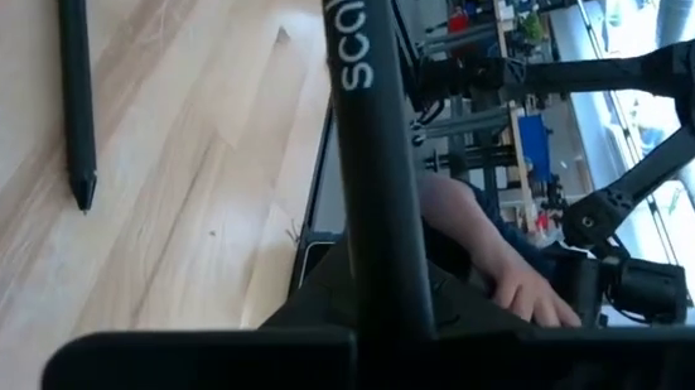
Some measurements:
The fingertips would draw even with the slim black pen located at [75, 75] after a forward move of 2.4 in.
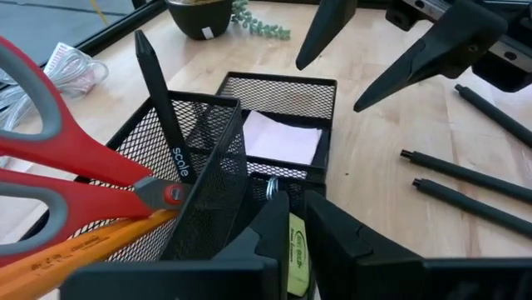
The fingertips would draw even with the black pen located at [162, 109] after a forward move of 1.9 in.
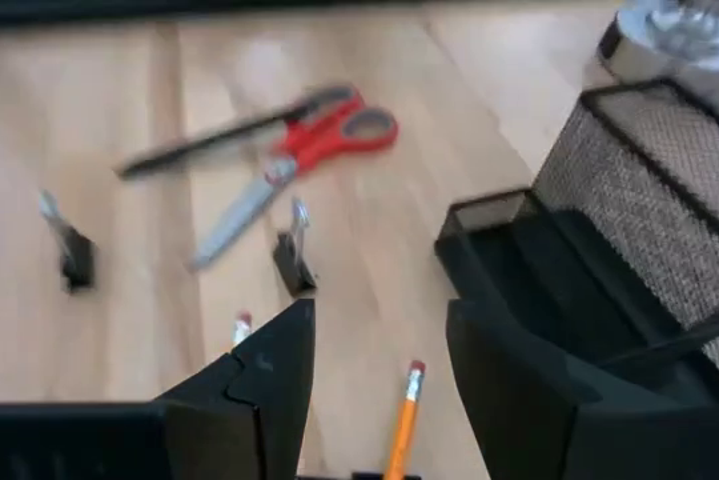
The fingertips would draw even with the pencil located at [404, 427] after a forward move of 2.3 in.
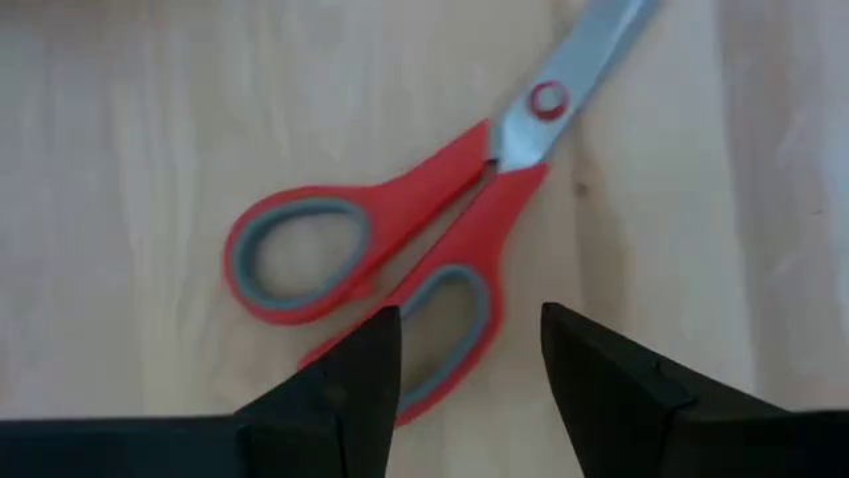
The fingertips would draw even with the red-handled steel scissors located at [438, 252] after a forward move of 0.6 in.
